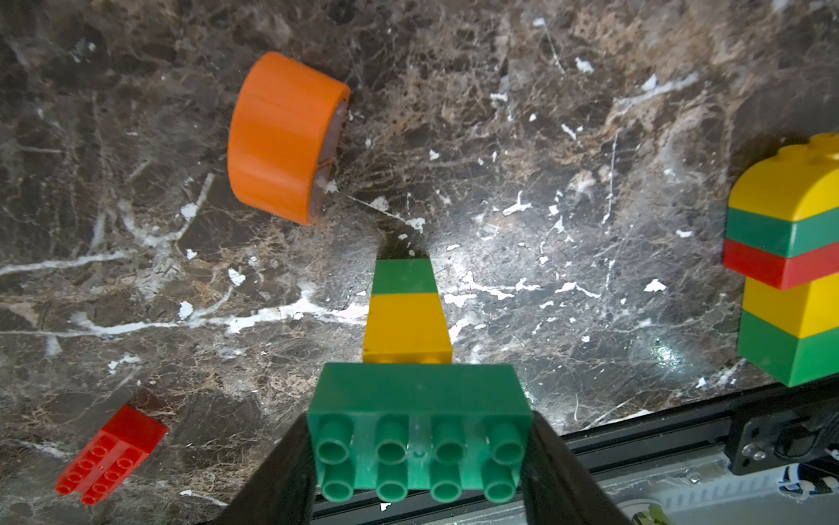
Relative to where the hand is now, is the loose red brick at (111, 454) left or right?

left

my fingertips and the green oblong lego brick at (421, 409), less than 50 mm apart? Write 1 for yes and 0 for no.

1

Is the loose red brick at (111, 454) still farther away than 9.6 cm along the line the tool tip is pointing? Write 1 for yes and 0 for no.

0

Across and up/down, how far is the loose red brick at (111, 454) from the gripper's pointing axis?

left by 196 mm and down by 100 mm

